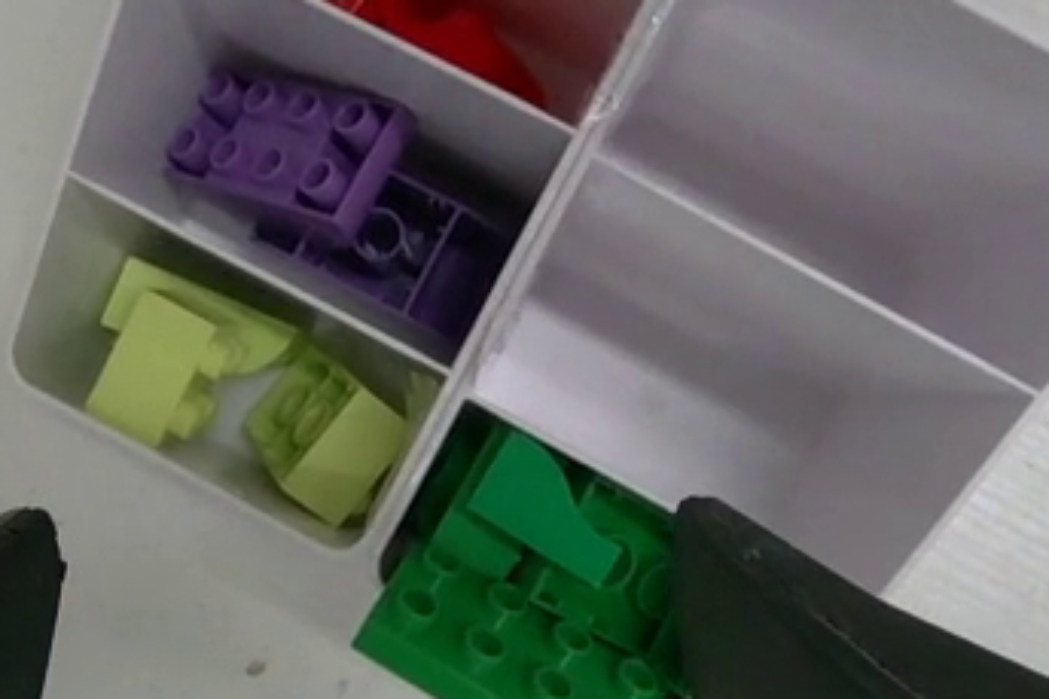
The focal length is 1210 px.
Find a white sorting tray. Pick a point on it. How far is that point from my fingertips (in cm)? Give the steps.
Where the fingertips would meet: pixel (363, 531), depth ≈ 14.9 cm
White sorting tray: pixel (837, 215), depth ≈ 32.1 cm
Forward = object depth - fingertip depth = 32.1 - 14.9 = 17.2 cm
Right of the fingertips ≈ 12.0 cm
Down from the fingertips ≈ -6.2 cm
Straight-line distance = sqrt(forward^2 + right^2 + down^2) = sqrt(17.2^2 + 12.0^2 + (-6.2)^2) = 21.9 cm
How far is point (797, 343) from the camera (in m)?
0.28
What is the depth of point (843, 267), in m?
0.33
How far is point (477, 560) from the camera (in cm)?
26.5
